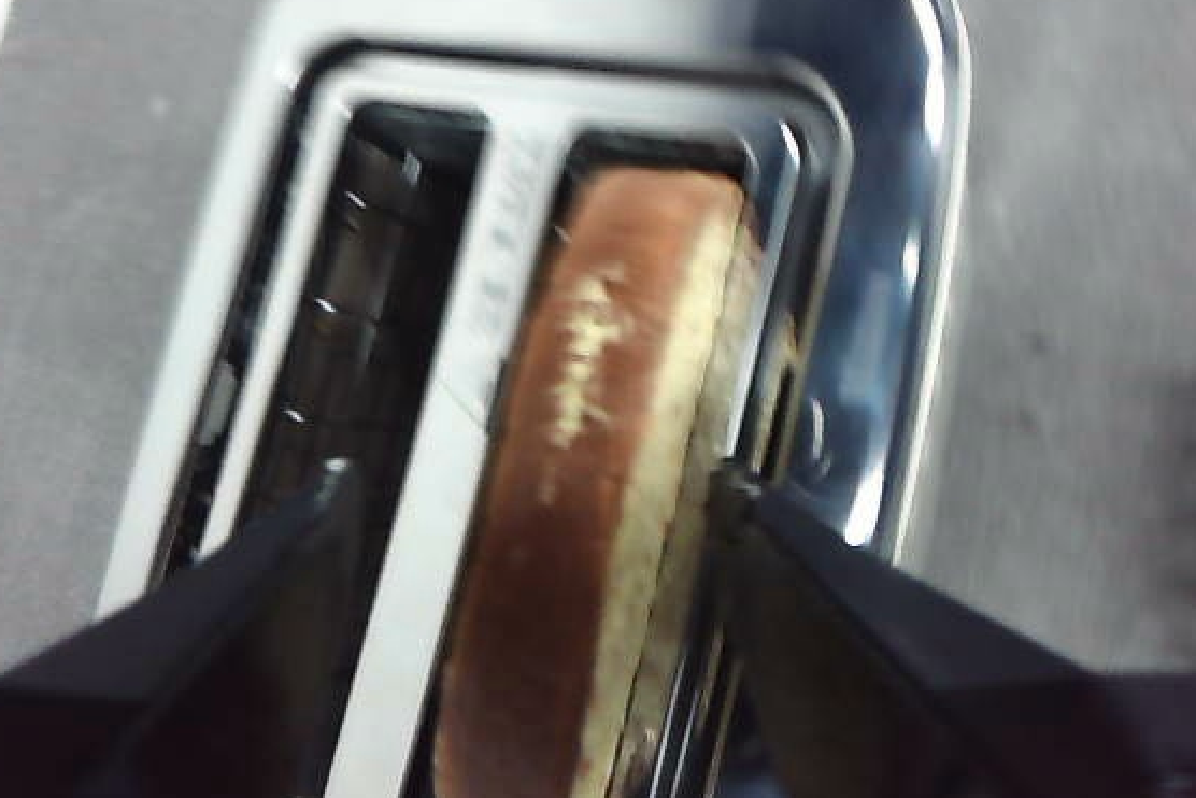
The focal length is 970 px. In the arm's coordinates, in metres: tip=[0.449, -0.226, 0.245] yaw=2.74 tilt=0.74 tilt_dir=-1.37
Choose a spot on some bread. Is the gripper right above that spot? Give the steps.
Bread: at (592, 489)
Spot straight below the gripper: (536, 493)
Offset right in the picture ≈ 0.010 m
Offset up in the picture ≈ 0.000 m
Picture right, in the arm's axes = (cos(yaw), sin(yaw)) = (cos(2.74), sin(2.74)) = (-0.920, 0.391)
Picture up, in the arm's axes = (-sin(yaw), cos(yaw)) = (-0.391, -0.920)
Move = offset right * picture right + offset up * picture up = 0.010 * (-0.920, 0.391) + 0.000 * (-0.391, -0.920) = (-0.009, 0.004) m
New position = tip + move = (0.449, -0.226) + (-0.009, 0.004) = (0.440, -0.222) m
Length of the move = sqrt((-0.009)^2 + 0.004^2) = 0.010 m
Lined up (within 0.02 m)? 0.010 < 0.02, so yes
